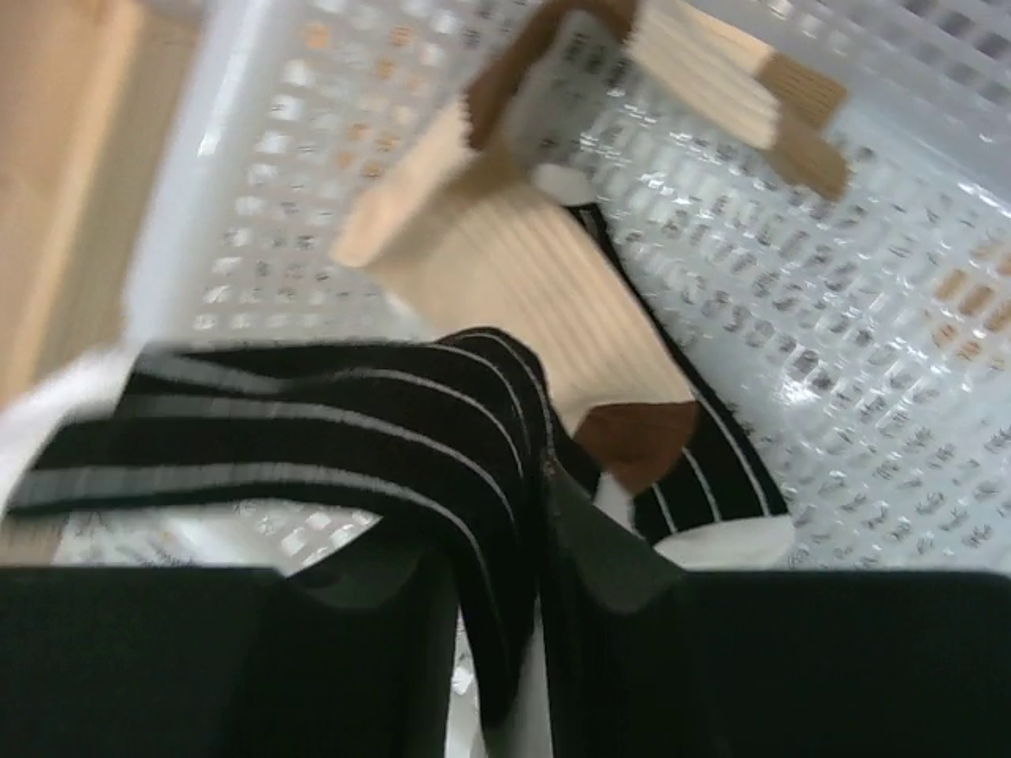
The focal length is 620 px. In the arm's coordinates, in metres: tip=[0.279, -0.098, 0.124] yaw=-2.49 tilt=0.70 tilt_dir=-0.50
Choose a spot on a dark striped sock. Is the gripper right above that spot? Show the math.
Dark striped sock: at (318, 417)
Spot straight below the gripper: (576, 387)
Error right in the picture ~ -0.014 m
Error up in the picture ~ 0.025 m, after correcting for the viewing angle (in raw pixels, the point is below the landing spot)
Picture right, in the arm's axes = (cos(yaw), sin(yaw)) = (cos(-2.49), sin(-2.49)) = (-0.795, -0.606)
Picture up, in the arm's axes = (-sin(yaw), cos(yaw)) = (0.606, -0.795)
Move = error right * picture right + error up * picture up = -0.014 * (-0.795, -0.606) + 0.025 * (0.606, -0.795) = (0.026, -0.011) m
Goal = tip + move = (0.279, -0.098) + (0.026, -0.011) = (0.305, -0.109) m
Length of the move = sqrt(0.026**2 + (-0.011)**2) = 0.028 m
Lined up (within 0.02 m)? 0.028 >= 0.02, so no
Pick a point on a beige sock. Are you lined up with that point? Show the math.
Beige sock: at (522, 302)
Spot straight below the gripper: (576, 387)
Error right in the picture ~ -0.020 m
Error up in the picture ~ 0.029 m
Picture right, in the arm's axes = (cos(yaw), sin(yaw)) = (cos(-2.49), sin(-2.49)) = (-0.795, -0.606)
Picture up, in the arm's axes = (-sin(yaw), cos(yaw)) = (0.606, -0.795)
Move = error right * picture right + error up * picture up = -0.020 * (-0.795, -0.606) + 0.029 * (0.606, -0.795) = (0.033, -0.011) m
Goal = tip + move = (0.279, -0.098) + (0.033, -0.011) = (0.312, -0.109) m
Length of the move = sqrt(0.033**2 + (-0.011)**2) = 0.035 m
Lined up (within 0.02 m)? 0.035 >= 0.02, so no
